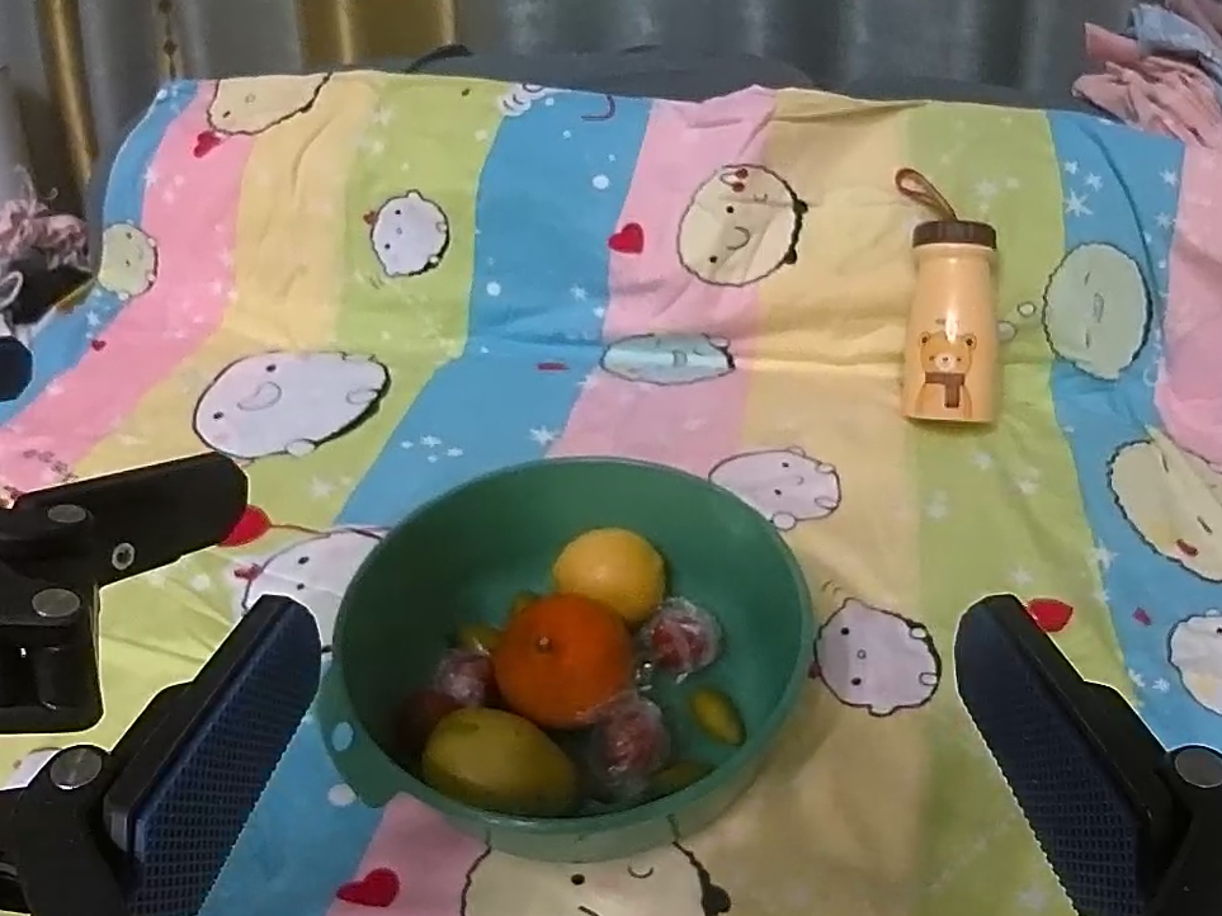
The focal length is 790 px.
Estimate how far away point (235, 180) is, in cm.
65.1
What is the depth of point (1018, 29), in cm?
90.8
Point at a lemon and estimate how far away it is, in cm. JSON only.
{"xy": [608, 565], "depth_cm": 38.3}
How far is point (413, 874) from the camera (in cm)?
28.0
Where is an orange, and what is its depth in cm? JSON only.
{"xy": [566, 651], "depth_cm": 32.9}
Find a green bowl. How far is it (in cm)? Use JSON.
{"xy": [453, 565], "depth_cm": 39.5}
